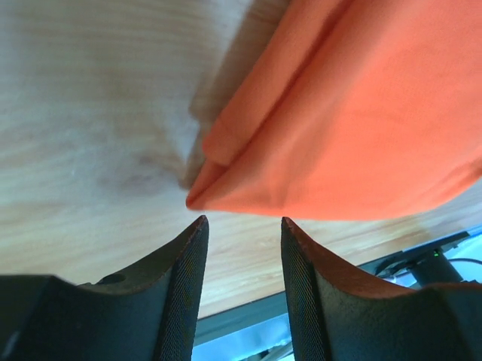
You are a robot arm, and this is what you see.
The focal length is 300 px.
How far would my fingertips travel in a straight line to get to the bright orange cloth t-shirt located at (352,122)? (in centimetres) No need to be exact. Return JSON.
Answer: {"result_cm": 7}
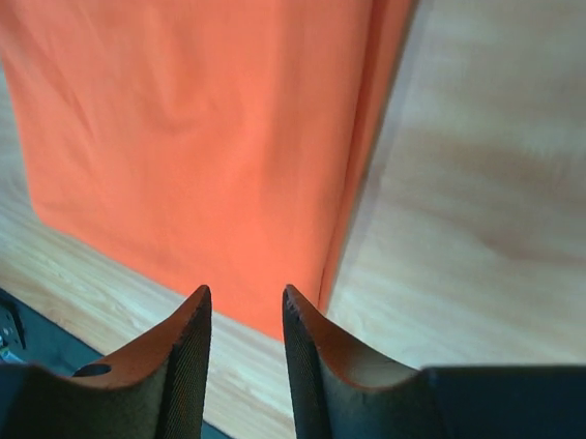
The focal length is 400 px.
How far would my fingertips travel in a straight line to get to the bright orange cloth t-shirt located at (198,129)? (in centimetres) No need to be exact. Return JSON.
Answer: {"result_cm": 8}
